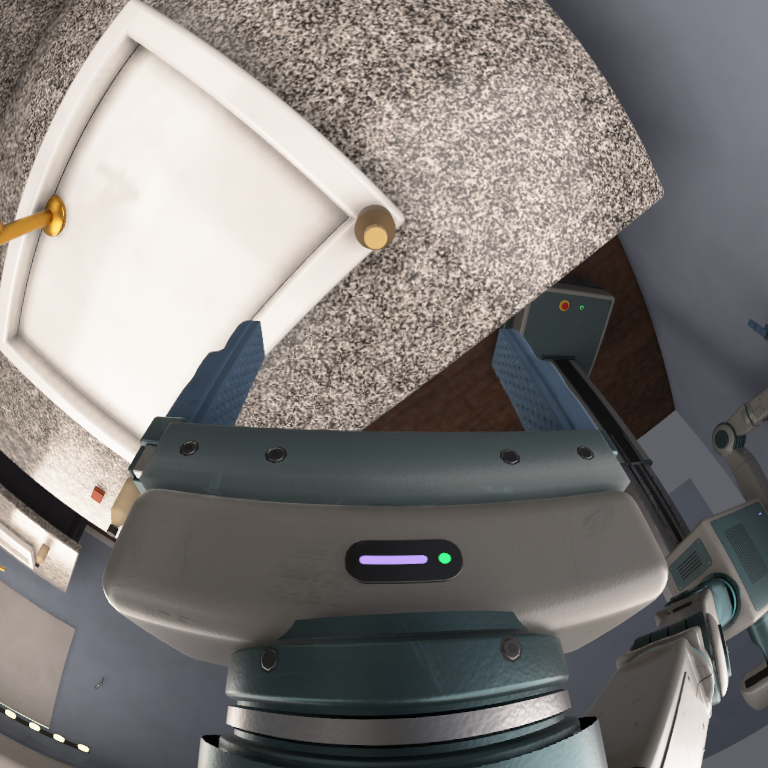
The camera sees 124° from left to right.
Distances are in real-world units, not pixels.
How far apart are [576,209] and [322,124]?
0.451m

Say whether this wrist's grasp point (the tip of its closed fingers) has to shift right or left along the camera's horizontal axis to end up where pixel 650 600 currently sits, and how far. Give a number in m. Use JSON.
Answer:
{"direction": "right", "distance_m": 0.053}

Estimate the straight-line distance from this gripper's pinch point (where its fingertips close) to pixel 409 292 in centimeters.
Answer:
46.4

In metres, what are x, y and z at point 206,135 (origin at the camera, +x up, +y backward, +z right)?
(0.392, -0.412, -0.280)

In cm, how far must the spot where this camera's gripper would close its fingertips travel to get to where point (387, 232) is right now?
27.5

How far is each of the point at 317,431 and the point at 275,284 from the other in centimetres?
55.0

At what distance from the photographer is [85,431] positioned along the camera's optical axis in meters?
0.772

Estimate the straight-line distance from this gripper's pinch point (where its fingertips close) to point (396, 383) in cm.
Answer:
55.0

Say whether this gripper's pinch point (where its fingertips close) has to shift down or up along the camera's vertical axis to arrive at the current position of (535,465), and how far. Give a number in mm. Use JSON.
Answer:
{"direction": "down", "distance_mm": 38}

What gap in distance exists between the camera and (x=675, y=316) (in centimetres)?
128.3

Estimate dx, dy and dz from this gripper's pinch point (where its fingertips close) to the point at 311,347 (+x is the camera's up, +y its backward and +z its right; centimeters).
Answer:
(4.9, -49.5, -13.6)

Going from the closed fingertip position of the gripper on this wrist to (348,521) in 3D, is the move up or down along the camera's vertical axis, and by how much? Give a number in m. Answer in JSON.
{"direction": "down", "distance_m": 0.044}

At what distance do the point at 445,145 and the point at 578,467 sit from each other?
1.815 feet

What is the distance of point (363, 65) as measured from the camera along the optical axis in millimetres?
380

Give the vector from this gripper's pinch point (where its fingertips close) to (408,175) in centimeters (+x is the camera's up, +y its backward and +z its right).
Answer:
(30.7, -32.5, 4.0)

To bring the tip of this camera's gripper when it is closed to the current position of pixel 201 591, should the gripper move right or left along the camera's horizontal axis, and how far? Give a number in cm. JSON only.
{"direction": "left", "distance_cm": 2.7}

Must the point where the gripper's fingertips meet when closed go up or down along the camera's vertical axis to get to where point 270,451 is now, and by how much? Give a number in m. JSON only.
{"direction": "down", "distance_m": 0.034}

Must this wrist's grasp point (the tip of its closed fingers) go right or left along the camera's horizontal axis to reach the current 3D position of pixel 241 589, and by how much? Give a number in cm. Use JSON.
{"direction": "left", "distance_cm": 2.1}

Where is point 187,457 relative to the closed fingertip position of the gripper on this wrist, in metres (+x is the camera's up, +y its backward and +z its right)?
(-0.036, 0.095, -0.041)

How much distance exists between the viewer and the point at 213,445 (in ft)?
0.233
